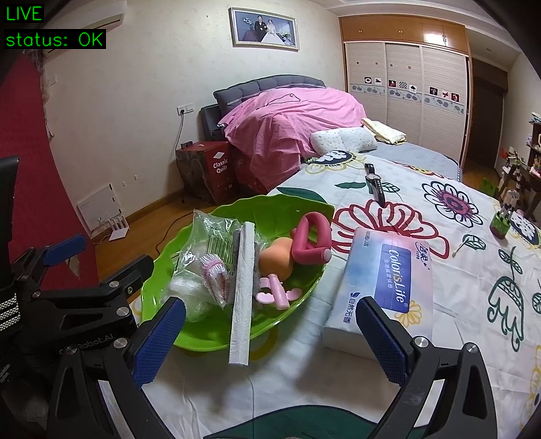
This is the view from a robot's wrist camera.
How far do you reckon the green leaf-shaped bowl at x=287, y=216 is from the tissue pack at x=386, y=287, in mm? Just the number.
169
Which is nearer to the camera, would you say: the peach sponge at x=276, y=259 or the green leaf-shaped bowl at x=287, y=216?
peach sponge
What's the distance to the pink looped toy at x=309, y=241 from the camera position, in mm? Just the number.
227
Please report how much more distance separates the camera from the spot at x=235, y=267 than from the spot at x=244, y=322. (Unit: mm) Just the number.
49
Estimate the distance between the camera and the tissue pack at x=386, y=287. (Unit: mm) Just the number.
148
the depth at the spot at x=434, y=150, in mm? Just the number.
2428
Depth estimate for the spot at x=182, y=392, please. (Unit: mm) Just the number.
140
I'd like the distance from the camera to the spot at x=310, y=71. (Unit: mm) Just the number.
2366
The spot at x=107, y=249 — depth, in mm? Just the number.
1503
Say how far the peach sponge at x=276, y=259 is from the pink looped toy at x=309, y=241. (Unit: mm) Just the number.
44
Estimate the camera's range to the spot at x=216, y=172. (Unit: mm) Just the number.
1680
